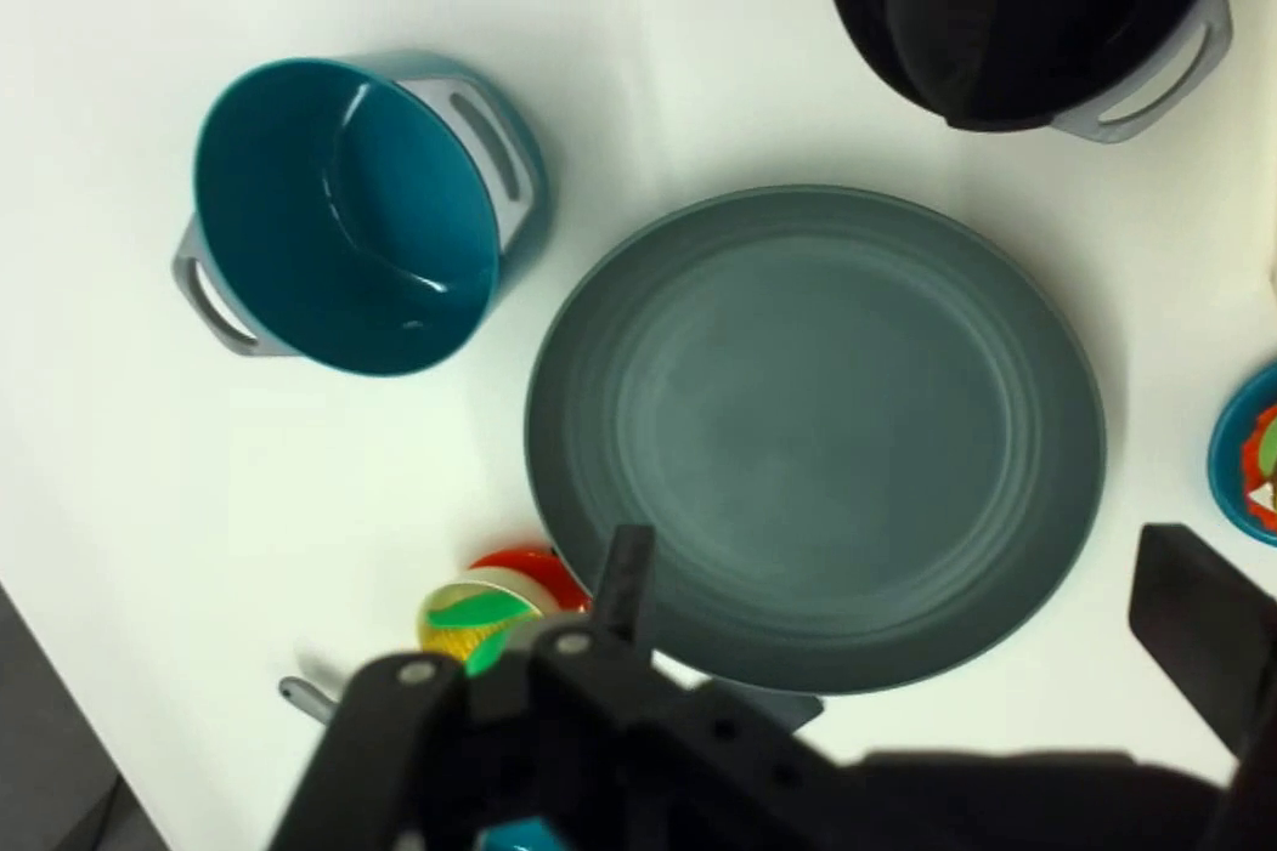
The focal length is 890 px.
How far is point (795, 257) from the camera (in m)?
0.375
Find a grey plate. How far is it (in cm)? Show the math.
Pixel: (813, 402)
Opposite edges: (610, 252), (1023, 623)
Apparent size = √((1023 - 610)² + (623 - 252)²) = 555 px
Real size ≈ 25.1 cm
Distance = focal length · real size / apparent size = 890 · 25.1 / 555 = 40.3 cm
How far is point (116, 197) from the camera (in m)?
0.422
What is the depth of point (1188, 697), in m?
0.140
